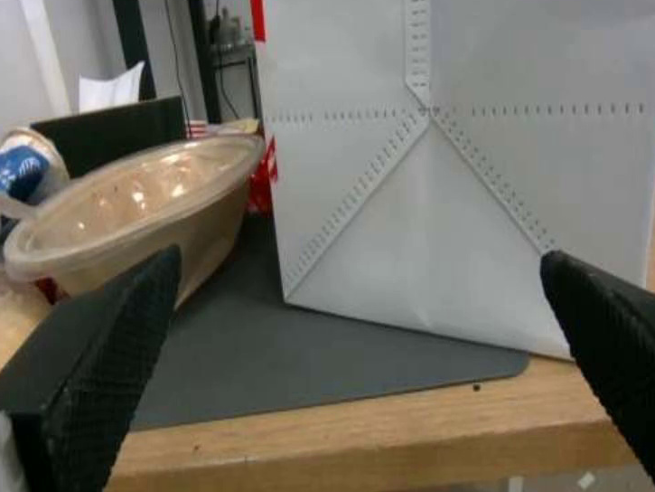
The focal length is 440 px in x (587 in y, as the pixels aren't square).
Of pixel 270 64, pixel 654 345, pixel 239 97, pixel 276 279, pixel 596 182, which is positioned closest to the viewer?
pixel 654 345

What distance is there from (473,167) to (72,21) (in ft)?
2.861

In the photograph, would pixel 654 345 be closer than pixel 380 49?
Yes

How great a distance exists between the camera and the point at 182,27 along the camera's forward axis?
47.73 inches

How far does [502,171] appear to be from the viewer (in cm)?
19.6

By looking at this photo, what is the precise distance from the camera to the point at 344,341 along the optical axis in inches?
9.56

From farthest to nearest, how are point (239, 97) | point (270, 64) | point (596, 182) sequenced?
point (239, 97) → point (270, 64) → point (596, 182)

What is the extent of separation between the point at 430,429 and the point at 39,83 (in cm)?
83.0

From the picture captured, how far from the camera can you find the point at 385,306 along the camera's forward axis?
0.243 metres

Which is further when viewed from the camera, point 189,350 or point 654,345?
point 189,350

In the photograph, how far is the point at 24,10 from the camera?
28.18 inches

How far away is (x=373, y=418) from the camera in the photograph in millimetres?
195

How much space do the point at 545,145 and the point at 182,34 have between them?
1.197 metres

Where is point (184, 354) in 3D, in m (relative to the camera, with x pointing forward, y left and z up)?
(0.257, 0.084, -0.048)

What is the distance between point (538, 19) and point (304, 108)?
0.374 ft

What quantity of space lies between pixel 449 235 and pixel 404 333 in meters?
0.050

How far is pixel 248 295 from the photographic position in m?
0.303

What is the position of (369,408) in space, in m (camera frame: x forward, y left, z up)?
(0.200, -0.019, -0.056)

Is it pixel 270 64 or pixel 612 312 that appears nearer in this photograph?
pixel 612 312

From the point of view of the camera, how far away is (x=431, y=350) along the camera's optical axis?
22.5 cm

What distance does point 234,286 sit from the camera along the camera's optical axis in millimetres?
316

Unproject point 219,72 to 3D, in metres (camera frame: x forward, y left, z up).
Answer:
(1.601, 0.400, 0.477)

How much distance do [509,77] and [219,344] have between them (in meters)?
0.188
